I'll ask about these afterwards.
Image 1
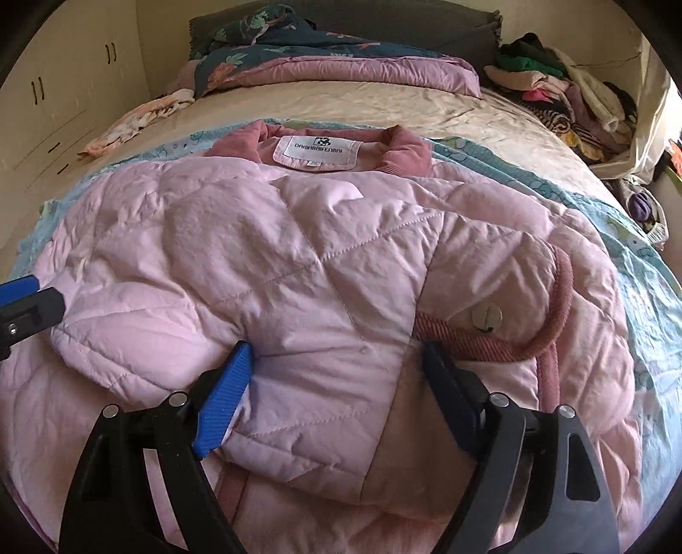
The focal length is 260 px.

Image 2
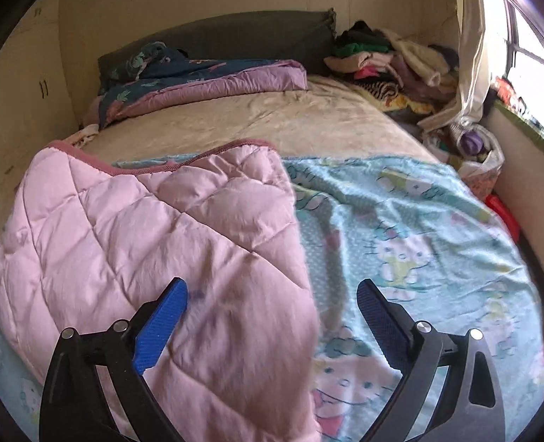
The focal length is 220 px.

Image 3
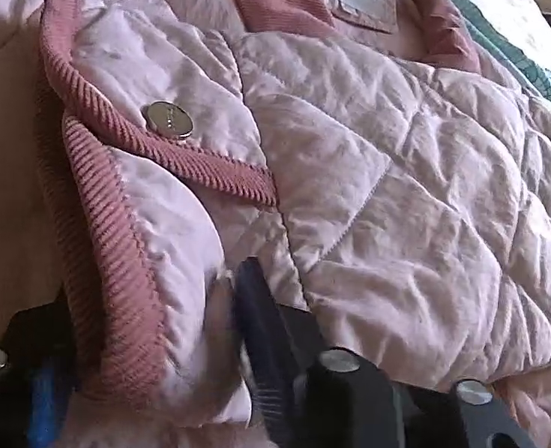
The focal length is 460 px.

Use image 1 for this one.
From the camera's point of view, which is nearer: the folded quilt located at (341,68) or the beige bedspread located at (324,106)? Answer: The beige bedspread.
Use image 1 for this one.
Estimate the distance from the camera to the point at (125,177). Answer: 16 centimetres.
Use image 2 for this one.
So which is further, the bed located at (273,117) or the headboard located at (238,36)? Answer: The headboard.
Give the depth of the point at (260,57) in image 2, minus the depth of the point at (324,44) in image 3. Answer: 111 centimetres.
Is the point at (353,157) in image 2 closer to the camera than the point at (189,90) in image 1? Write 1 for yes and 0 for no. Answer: 1
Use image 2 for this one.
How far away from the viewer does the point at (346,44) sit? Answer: 105 centimetres.
